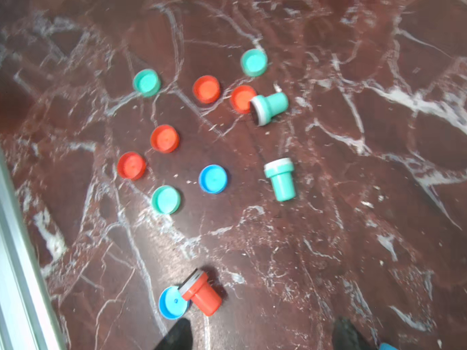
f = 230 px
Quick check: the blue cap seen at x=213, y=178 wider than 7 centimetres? nope
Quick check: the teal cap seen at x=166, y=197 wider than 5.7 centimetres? nope
